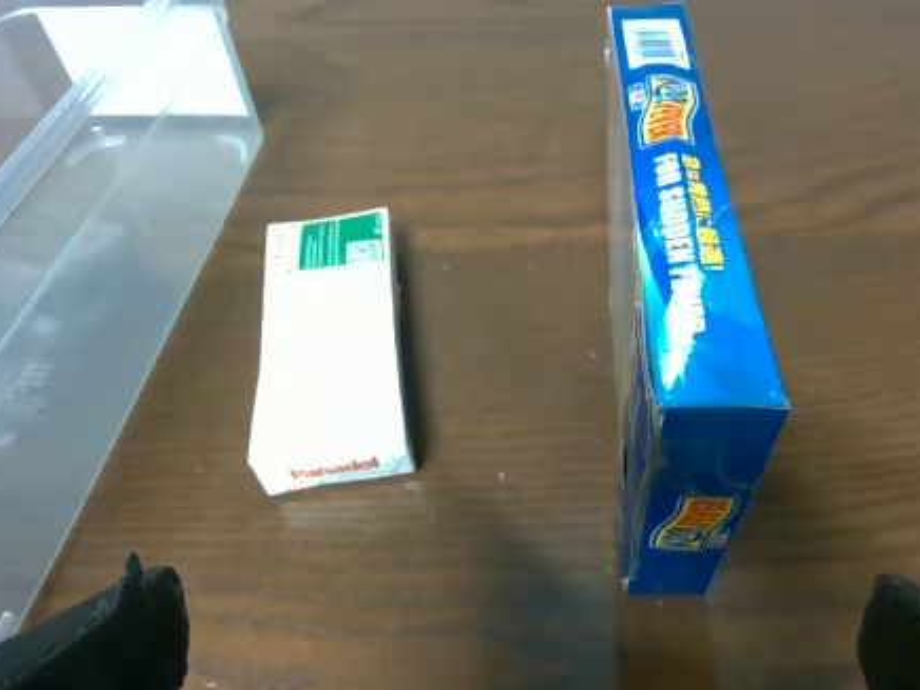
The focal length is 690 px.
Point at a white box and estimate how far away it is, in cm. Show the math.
Position in the image: (334, 349)
Edge pixels: (261, 359), (399, 345)
Span in pixels = √((399 - 261)² + (359 - 345)²) = 139 px
Physical span ≈ 4.9 cm
Distance = focal length × physical span / span in pixels = 690 × 4.9 / 139 = 24.3 cm
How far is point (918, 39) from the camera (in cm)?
40.2
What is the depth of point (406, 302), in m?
0.291
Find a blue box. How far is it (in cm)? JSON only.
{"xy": [697, 317], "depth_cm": 14.0}
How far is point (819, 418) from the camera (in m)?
0.245
